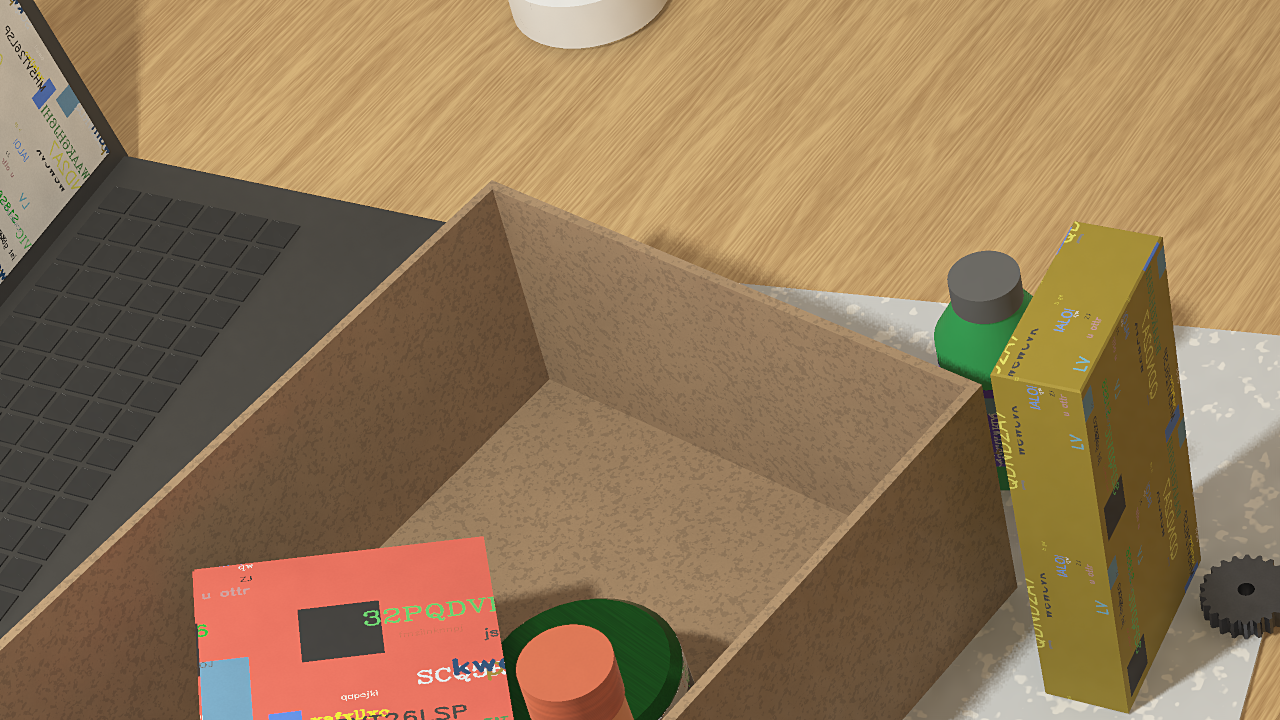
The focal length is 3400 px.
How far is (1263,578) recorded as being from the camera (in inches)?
54.04

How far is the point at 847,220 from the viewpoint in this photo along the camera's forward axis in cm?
159.1

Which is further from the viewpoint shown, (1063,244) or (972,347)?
(972,347)

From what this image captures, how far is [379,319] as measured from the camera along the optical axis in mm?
1436

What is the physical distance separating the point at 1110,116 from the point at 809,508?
10.90 inches

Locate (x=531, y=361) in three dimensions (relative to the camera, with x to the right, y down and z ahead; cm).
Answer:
(-4.9, 0.1, 153.0)

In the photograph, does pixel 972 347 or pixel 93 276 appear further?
pixel 93 276

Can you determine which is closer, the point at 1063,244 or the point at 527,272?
the point at 1063,244

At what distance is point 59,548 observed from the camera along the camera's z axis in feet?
4.985

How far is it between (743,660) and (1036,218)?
384mm

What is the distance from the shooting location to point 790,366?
1.400 metres

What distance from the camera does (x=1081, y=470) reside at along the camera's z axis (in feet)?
4.113

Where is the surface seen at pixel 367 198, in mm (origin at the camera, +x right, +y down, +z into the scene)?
(-134, -79, 1670)

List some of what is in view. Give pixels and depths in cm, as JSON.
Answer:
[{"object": "box", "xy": [1099, 463], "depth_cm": 125.6}]

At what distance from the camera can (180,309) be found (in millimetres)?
1618

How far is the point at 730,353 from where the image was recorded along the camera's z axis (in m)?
1.425

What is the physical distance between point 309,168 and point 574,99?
136 millimetres

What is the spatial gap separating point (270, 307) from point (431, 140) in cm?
13.9
